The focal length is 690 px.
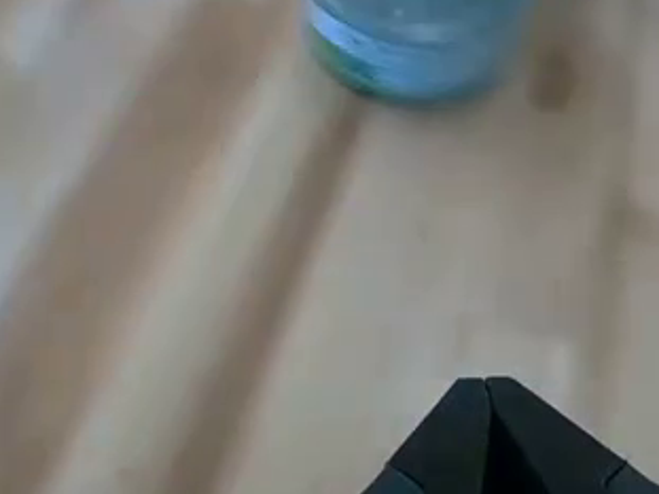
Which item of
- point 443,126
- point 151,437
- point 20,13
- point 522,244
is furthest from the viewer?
point 20,13

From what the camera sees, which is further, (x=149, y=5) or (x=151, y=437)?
(x=149, y=5)

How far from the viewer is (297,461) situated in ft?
0.620

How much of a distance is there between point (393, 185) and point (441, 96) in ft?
0.140

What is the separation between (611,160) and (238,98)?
137 millimetres

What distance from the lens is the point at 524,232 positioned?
0.224 m

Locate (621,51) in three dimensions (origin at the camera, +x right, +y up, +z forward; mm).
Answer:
(118, 79, 267)

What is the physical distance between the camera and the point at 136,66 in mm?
273

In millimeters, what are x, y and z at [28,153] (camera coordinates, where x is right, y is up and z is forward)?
(-101, 31, 253)

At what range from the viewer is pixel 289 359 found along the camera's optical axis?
205mm

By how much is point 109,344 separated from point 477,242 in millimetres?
118

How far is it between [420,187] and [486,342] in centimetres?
6.1

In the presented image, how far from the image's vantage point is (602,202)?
0.229 metres

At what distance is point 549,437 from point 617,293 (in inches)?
5.81

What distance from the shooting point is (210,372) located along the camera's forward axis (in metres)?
0.205

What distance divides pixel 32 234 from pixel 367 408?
0.122 m

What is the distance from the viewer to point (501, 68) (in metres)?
0.263

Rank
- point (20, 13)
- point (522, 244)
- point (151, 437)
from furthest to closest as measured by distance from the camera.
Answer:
1. point (20, 13)
2. point (522, 244)
3. point (151, 437)

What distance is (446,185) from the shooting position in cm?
23.6

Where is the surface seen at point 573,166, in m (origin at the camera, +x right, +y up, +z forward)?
(0.087, 0.029, 0.238)

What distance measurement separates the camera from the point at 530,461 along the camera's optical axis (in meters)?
0.072

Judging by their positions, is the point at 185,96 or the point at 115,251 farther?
the point at 185,96

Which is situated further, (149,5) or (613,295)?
(149,5)
